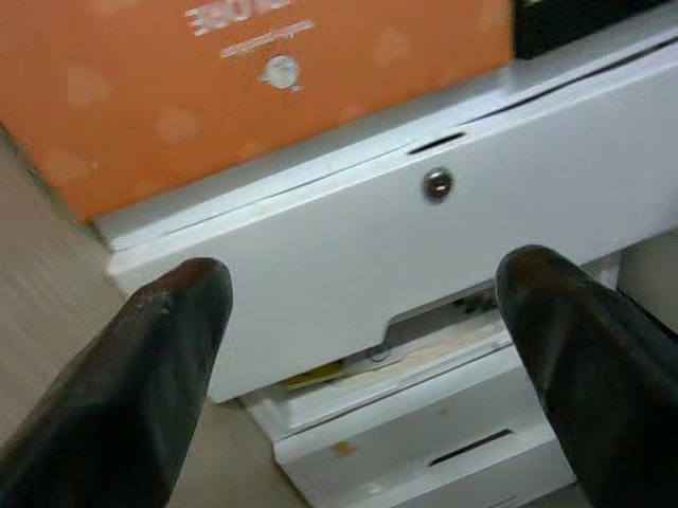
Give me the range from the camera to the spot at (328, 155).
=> 10.2 inches
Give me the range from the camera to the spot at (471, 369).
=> 17.4 inches
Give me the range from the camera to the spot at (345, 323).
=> 12.2 inches
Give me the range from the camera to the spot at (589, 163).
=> 11.0 inches
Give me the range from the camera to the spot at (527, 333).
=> 3.5 inches
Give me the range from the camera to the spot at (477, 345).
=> 17.7 inches
